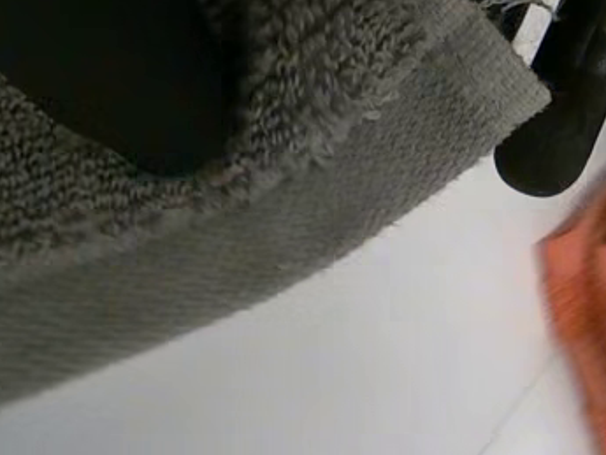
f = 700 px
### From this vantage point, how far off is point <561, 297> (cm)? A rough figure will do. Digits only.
27

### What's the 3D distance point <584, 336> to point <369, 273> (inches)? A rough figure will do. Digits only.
4

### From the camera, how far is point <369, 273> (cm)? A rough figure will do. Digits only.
22

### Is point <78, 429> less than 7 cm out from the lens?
No.

